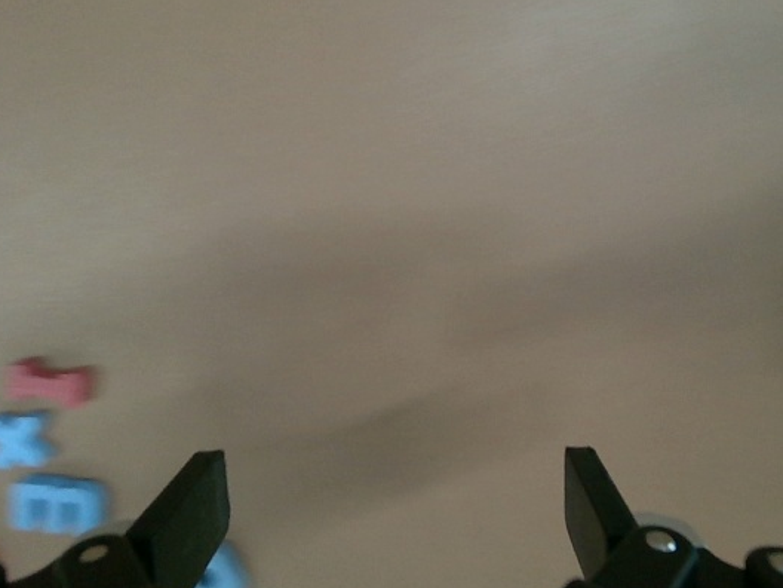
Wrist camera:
### Can I get the width of the blue letters at pixel (55, 501)?
about 2.6 cm

### How far is the blue letters at pixel (55, 501) from where the picture was taken?
about 25.8 cm

